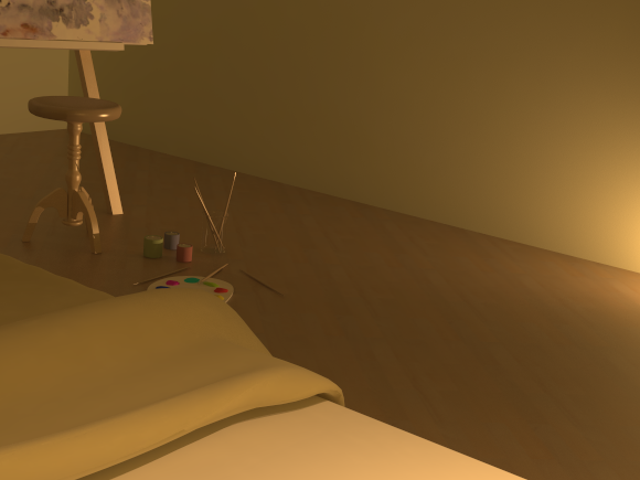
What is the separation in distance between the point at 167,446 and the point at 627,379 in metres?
1.93

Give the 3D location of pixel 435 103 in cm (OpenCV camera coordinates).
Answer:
(55, -65, 469)

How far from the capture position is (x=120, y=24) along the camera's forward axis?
4.20 meters

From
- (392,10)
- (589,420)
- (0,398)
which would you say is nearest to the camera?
(0,398)

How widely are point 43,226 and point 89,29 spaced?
2.80ft

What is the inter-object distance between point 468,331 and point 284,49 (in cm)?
238

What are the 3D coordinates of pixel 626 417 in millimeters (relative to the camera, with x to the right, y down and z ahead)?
(852, 495, 2734)

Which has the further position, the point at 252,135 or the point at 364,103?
the point at 252,135

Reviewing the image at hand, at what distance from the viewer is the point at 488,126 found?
14.9 feet

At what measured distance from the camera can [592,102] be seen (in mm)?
4244

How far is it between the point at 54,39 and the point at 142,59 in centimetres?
179

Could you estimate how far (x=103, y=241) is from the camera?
3897 mm

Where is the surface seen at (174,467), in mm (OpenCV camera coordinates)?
(-214, 336, 1435)

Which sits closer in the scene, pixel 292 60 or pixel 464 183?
pixel 464 183

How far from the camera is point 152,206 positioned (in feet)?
14.8

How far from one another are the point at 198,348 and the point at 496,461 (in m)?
0.95

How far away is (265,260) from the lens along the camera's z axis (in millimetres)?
3854

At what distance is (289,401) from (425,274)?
2.32 m

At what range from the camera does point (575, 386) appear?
291cm

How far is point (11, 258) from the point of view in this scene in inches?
86.0

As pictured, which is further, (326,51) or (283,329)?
(326,51)

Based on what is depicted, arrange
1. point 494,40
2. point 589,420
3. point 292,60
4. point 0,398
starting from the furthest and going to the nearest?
point 292,60, point 494,40, point 589,420, point 0,398

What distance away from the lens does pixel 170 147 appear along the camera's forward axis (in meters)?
5.76
